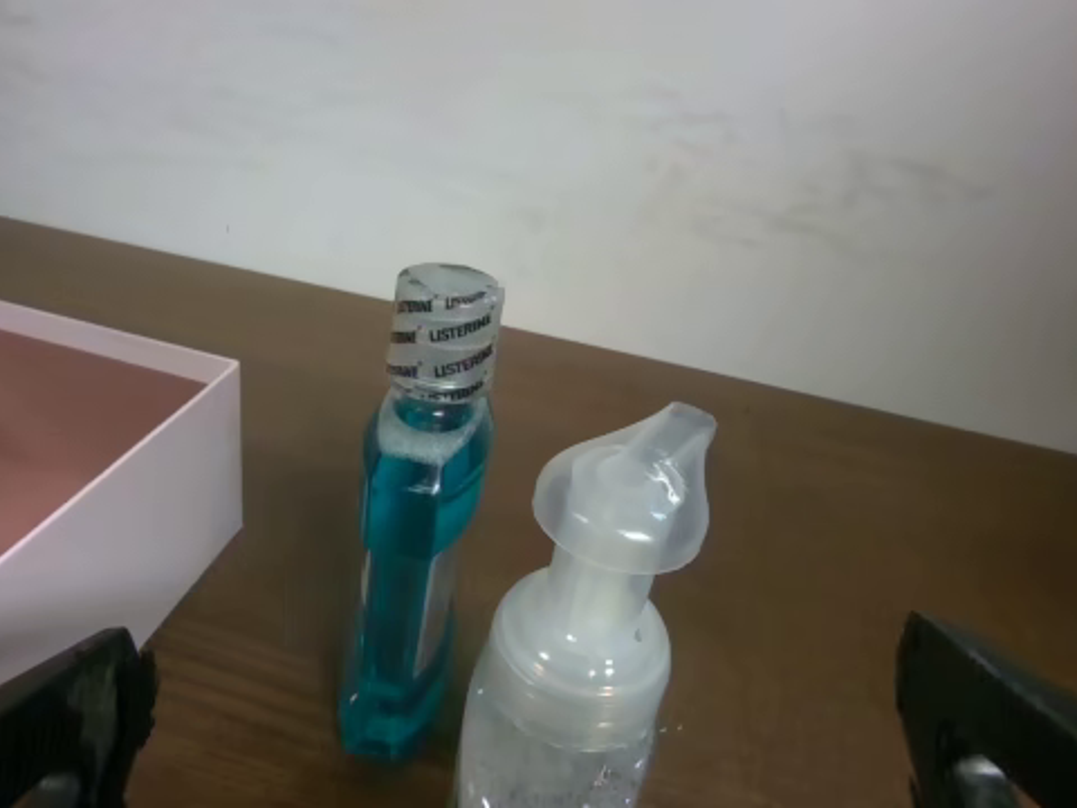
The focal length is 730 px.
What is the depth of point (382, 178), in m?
0.601
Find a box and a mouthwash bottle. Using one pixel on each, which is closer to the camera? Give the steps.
Box: at (81, 450), depth: about 36.2 cm
Mouthwash bottle: at (431, 427), depth: about 21.1 cm
Comparison: 21.1 < 36.2
Closer: mouthwash bottle
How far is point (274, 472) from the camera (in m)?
0.403
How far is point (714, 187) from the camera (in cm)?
56.0
